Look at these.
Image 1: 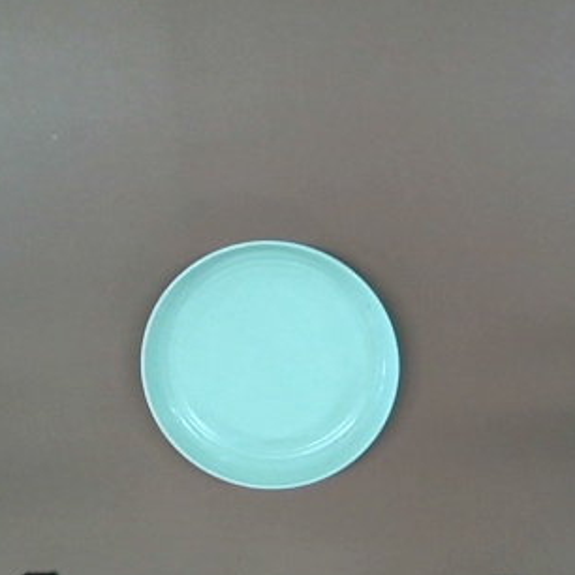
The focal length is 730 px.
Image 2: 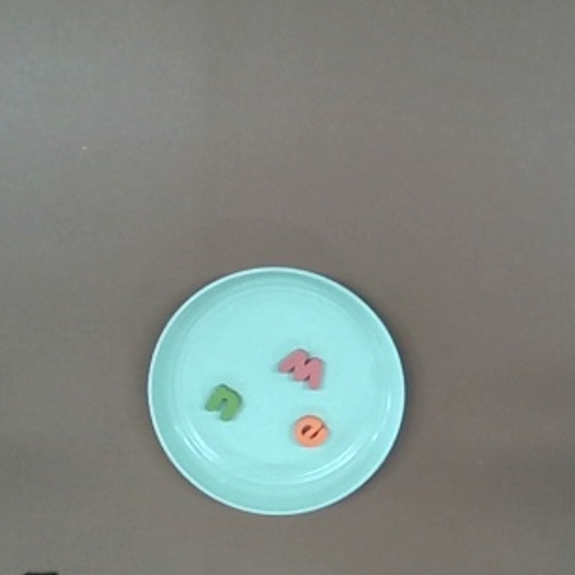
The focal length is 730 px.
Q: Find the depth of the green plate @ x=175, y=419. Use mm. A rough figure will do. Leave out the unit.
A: 580
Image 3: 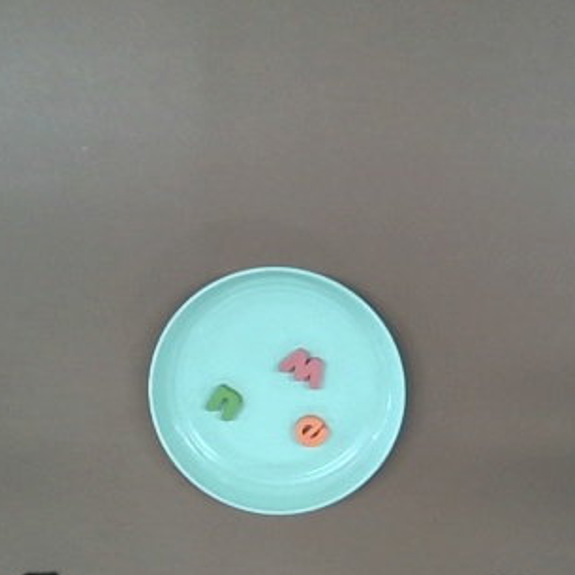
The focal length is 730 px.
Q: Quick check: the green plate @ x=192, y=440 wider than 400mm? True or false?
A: False.
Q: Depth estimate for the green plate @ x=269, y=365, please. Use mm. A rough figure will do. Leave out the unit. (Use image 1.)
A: 580
